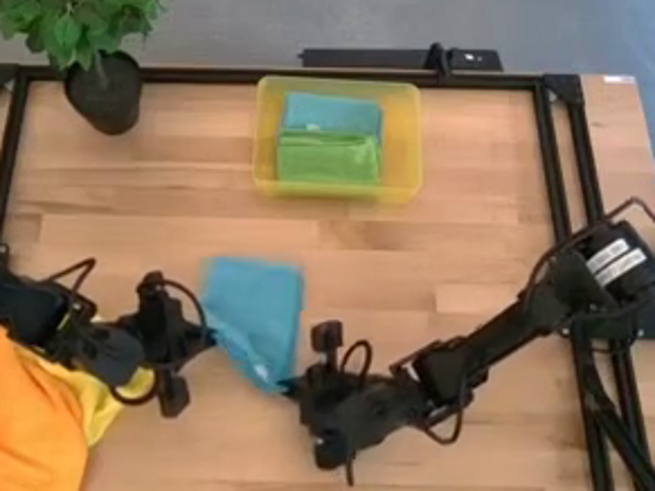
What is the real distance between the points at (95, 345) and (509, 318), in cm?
43.6
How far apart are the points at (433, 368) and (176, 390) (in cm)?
30.2
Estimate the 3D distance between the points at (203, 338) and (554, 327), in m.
0.441
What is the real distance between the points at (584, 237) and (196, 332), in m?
0.480
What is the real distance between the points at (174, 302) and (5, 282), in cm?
19.6
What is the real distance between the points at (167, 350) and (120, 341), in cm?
11.5
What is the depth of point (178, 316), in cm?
85.4
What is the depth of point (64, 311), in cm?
83.3
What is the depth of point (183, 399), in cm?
84.4
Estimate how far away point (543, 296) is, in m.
0.705
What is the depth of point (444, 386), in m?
0.827
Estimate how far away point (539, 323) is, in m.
0.703
